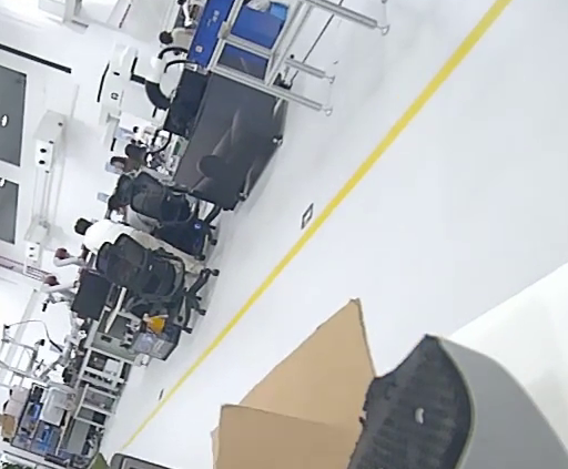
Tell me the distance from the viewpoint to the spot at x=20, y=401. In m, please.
about 5.304 m
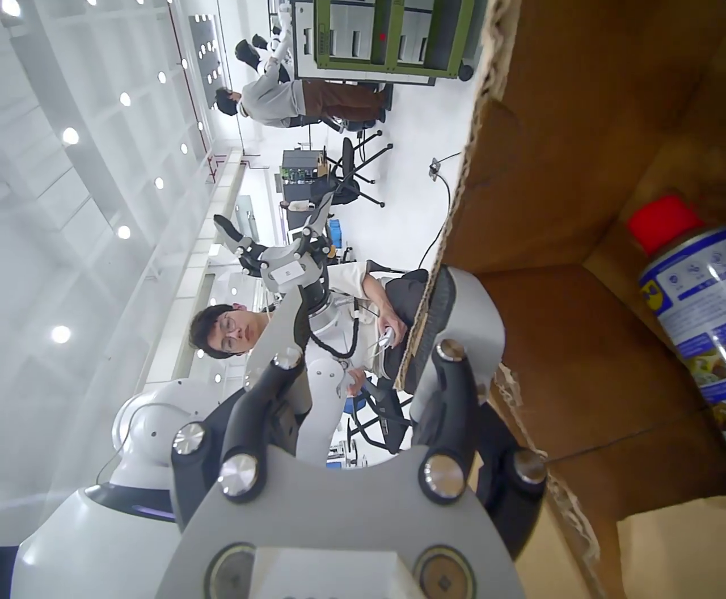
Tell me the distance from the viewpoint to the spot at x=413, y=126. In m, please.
about 2.077 m
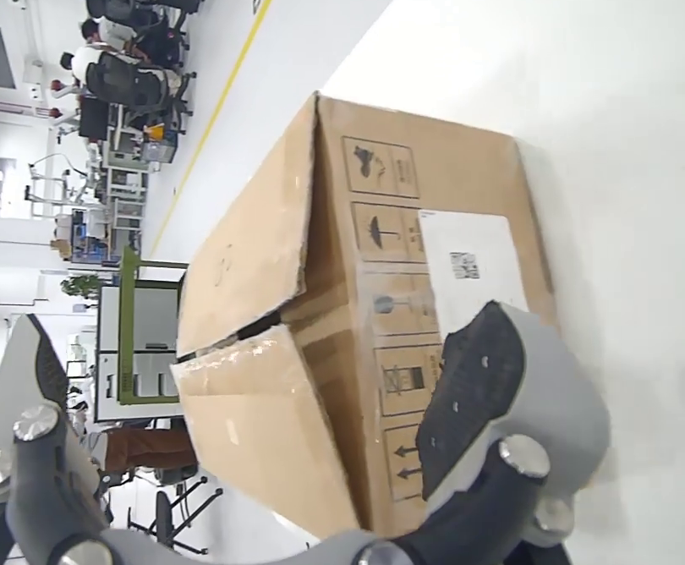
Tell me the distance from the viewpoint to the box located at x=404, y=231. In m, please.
about 0.226 m
